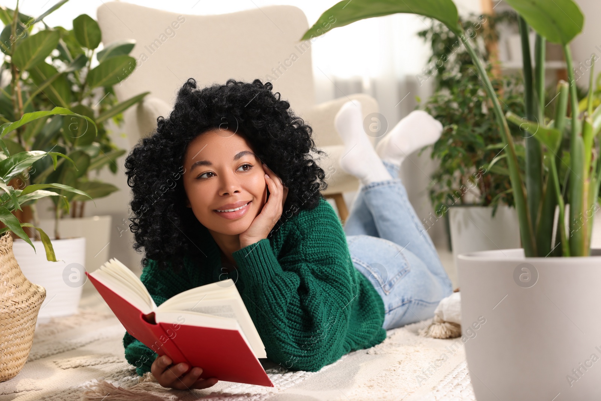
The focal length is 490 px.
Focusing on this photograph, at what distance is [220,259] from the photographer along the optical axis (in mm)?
856

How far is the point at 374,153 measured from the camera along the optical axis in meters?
1.30

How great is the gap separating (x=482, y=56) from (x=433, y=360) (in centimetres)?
228

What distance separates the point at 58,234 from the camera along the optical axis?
1.46m

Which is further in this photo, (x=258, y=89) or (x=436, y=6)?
(x=258, y=89)

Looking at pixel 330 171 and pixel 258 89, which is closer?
pixel 258 89

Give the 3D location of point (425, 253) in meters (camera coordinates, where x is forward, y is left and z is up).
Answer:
(1.27, -0.32, -0.14)

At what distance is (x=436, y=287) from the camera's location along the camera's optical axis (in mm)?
1193

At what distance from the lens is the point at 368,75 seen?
2701mm

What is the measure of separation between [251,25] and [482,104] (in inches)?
35.1

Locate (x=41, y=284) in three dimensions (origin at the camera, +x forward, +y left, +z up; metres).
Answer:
(1.30, 0.68, -0.22)

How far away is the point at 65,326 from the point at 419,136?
1.07 meters

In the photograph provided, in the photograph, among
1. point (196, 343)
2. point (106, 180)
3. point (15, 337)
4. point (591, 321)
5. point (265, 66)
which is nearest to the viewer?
point (591, 321)

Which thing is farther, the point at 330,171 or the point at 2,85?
the point at 2,85

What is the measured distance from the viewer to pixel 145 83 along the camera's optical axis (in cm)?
158

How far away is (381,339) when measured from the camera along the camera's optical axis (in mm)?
951

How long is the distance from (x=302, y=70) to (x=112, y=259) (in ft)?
4.65

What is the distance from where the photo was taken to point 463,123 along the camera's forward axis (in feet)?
5.30

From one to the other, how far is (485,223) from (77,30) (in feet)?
4.41

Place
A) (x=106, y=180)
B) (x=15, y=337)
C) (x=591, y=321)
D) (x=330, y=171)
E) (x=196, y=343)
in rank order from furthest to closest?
(x=106, y=180), (x=330, y=171), (x=15, y=337), (x=196, y=343), (x=591, y=321)

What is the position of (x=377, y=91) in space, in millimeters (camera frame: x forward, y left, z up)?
(2742, -429, 608)

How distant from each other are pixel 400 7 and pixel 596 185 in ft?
0.78

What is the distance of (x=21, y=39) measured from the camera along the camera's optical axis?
130 centimetres
